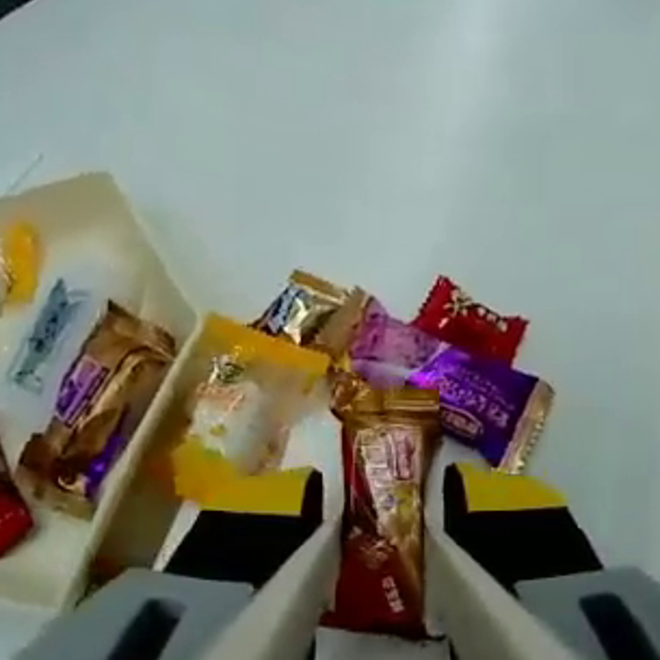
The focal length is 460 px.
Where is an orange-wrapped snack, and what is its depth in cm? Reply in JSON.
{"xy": [392, 429], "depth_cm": 14.1}
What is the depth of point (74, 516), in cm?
12.1
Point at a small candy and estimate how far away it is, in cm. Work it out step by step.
Position in the image: (459, 321)
Endpoints: (426, 299), (517, 344)
Apparent span = √((517 - 426)² + (344 - 299)²) = 102 px
Physical span ≈ 4.2 cm
Depth = focal length · physical span / apparent span = 460 · 4.2 / 102 = 18.9 cm
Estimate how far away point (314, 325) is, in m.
0.18
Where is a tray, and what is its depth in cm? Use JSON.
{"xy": [98, 245], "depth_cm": 19.4}
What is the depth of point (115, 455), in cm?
13.4
